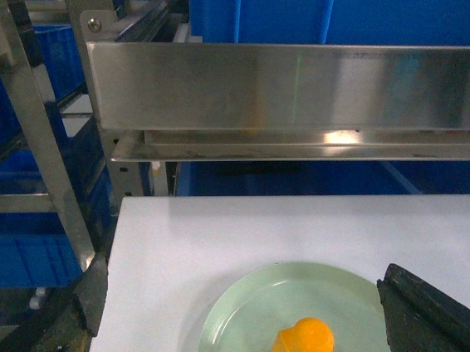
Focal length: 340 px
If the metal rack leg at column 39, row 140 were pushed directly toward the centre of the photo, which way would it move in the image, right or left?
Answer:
Right
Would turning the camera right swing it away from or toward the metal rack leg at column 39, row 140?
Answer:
Away from
